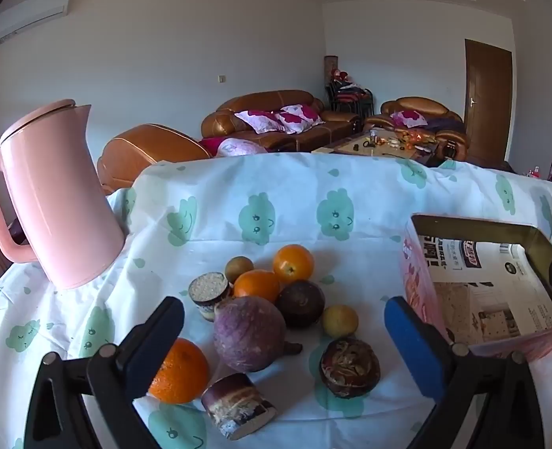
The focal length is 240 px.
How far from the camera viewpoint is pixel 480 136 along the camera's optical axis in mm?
2781

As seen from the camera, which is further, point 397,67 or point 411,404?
point 397,67

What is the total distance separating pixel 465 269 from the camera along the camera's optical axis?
0.633 feet

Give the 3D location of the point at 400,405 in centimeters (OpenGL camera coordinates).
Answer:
(7.8, -11.4, -10.6)

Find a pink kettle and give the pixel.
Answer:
(52, 196)

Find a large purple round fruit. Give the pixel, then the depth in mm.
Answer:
(250, 333), 125 mm

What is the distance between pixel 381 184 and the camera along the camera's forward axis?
0.277 metres

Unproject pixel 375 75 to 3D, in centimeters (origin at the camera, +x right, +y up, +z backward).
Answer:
(172.7, 264.6, -343.9)

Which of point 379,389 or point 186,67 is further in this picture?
point 186,67

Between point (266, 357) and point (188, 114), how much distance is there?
2648 mm

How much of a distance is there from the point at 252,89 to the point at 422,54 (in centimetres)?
294.4

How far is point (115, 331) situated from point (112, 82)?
2326 mm

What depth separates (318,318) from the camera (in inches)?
6.60

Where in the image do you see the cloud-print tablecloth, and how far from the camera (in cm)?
[290,205], 28.5 cm

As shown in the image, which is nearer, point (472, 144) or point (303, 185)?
point (303, 185)

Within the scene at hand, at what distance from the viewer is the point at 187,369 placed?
0.118 m

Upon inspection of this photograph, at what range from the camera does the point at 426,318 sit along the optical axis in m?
0.126

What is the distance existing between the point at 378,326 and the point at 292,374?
0.076 metres

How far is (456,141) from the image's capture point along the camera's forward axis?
2.381m

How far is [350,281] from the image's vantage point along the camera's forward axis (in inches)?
8.16
